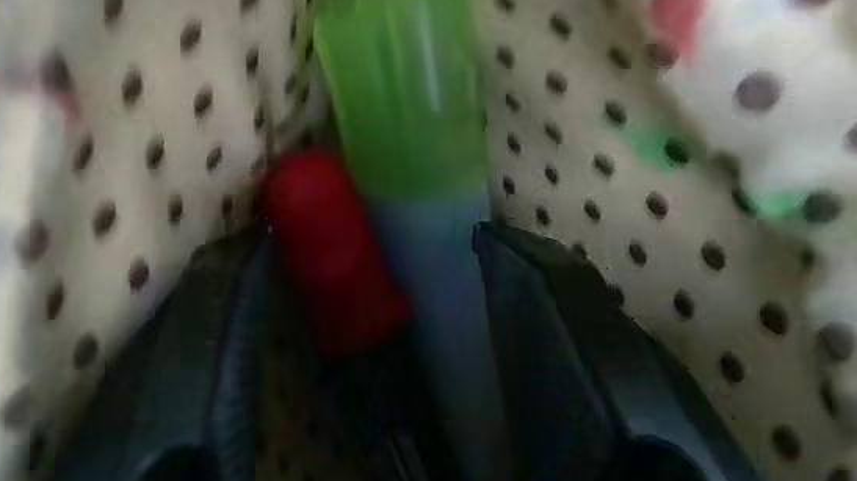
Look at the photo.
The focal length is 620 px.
- What is the longest measurement of the red cap, in metres? Format: JSON
- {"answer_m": 0.034}
- For my lab report, what is the width of the red cap, in metres? Format: JSON
- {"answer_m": 0.014}
